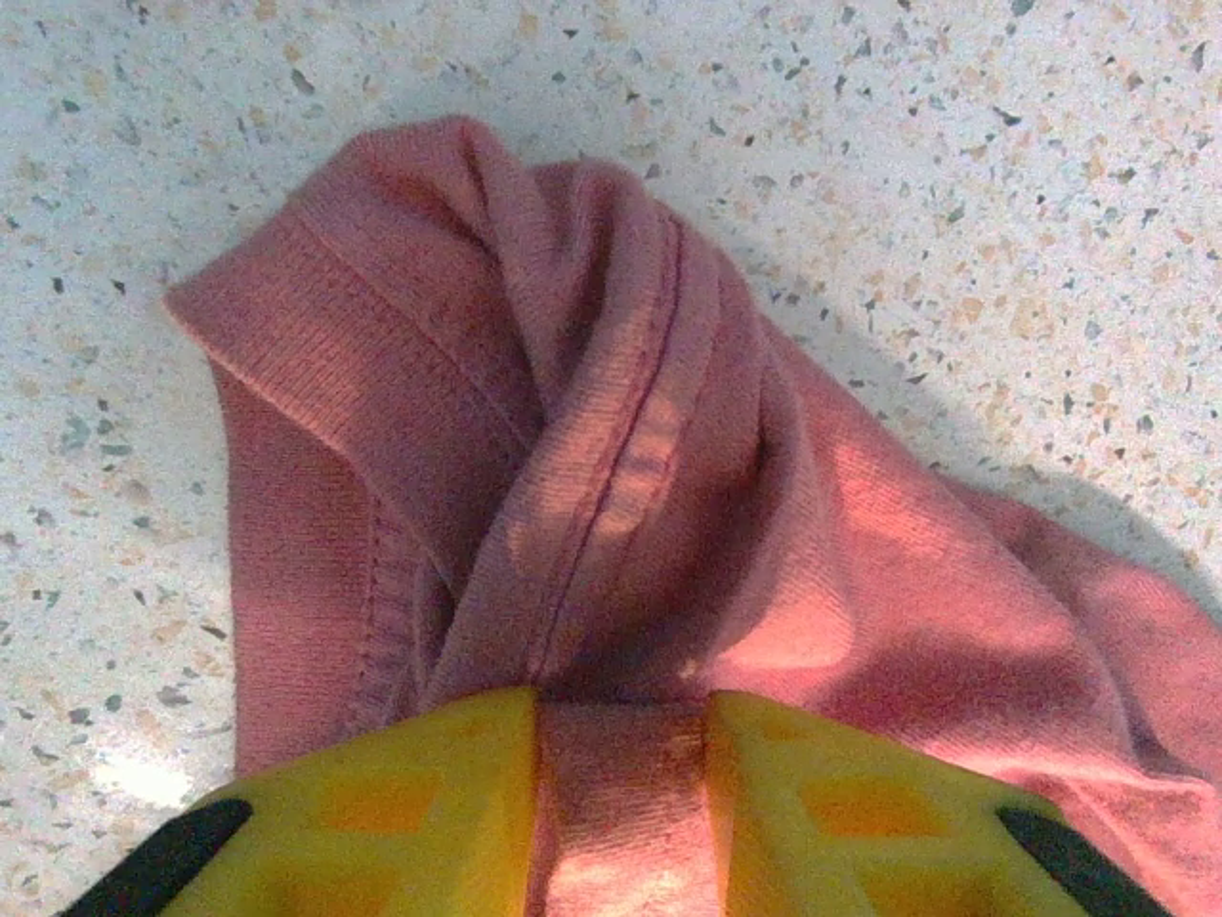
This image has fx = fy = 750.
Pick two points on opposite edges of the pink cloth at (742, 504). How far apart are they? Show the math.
Real size ≈ 14.3 cm
Edges: (228, 426), (1128, 563)
Size in the image = sqrt((1128 - 228)^2 + (563 - 426)^2) = 910 px
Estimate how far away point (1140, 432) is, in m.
0.130
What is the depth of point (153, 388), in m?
0.099
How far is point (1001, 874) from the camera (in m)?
0.055
